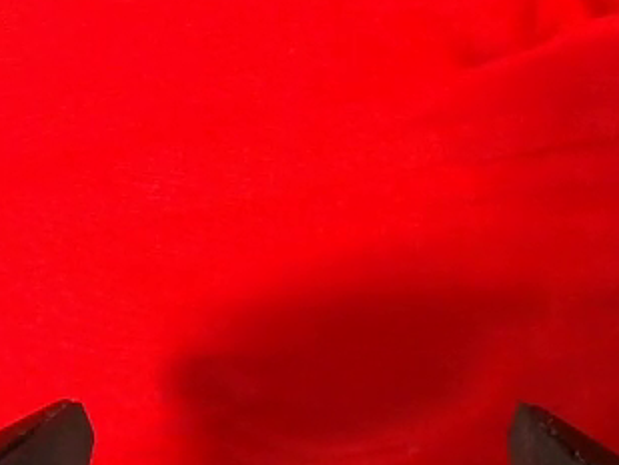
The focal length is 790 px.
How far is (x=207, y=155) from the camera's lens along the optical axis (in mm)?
178

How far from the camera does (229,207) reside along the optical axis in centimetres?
17.9

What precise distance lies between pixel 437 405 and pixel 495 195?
5.1 centimetres

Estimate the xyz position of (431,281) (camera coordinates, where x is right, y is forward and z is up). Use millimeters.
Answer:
(27, 172, -11)

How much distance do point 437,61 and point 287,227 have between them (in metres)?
0.047

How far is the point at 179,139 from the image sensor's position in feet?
0.585

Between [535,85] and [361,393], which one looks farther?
[361,393]

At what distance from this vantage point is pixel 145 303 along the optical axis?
0.187 m

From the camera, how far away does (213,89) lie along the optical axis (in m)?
0.175

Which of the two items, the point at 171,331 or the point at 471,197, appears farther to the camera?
the point at 171,331

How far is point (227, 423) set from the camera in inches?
7.47

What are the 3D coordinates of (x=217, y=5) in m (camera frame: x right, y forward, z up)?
(-0.019, 0.172, 0.047)

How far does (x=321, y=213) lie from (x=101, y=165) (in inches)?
2.05

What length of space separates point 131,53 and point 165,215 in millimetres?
36

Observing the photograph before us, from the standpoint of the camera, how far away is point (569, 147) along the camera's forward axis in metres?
0.153

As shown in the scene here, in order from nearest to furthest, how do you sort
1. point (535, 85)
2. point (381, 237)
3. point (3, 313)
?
point (535, 85), point (381, 237), point (3, 313)

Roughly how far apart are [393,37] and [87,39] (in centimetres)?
6.7

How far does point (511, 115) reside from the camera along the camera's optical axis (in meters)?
0.154

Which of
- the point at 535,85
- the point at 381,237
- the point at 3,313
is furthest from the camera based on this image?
the point at 3,313

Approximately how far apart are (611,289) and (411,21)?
70mm

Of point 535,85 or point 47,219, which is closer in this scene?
point 535,85

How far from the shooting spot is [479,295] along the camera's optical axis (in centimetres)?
17.1

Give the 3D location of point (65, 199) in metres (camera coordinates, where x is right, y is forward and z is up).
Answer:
(-0.057, 0.186, 0.007)
